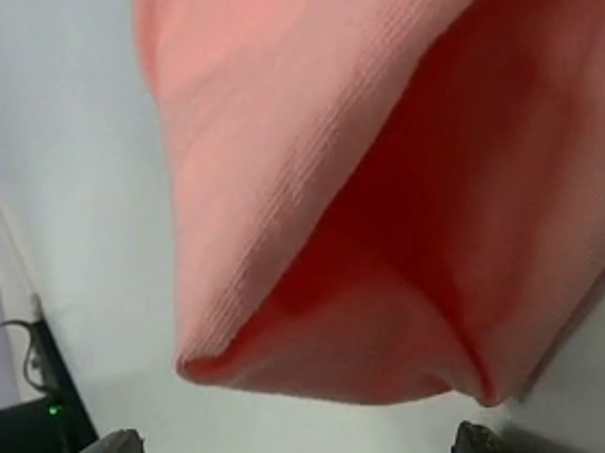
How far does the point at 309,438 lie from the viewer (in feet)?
0.725

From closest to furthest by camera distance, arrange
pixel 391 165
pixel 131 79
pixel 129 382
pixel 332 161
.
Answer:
pixel 332 161, pixel 391 165, pixel 131 79, pixel 129 382

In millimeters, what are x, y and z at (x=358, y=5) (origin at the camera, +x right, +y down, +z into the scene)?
(6, -24, 96)

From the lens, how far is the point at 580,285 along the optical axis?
0.376ft

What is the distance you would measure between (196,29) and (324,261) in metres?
0.052

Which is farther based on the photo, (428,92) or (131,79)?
(131,79)

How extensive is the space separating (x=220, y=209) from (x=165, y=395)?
0.257 metres

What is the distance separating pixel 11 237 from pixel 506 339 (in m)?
0.696

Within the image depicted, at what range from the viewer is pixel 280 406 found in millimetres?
235

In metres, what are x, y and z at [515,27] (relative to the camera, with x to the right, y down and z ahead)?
(0.026, -0.024, 0.107)

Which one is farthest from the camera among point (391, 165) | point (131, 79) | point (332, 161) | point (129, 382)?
point (129, 382)

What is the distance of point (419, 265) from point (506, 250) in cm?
1.4

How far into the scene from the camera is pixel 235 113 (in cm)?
12.3

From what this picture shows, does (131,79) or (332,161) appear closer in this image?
(332,161)

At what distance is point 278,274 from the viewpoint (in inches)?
4.35

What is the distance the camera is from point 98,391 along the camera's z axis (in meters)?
0.520

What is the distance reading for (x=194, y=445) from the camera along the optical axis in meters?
0.333

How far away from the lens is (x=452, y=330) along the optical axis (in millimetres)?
131

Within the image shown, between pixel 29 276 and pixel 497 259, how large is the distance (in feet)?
2.106

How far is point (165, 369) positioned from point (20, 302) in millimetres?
455

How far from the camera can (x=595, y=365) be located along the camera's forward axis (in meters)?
0.117

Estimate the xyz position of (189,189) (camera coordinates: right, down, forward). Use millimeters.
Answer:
(-17, -5, 130)
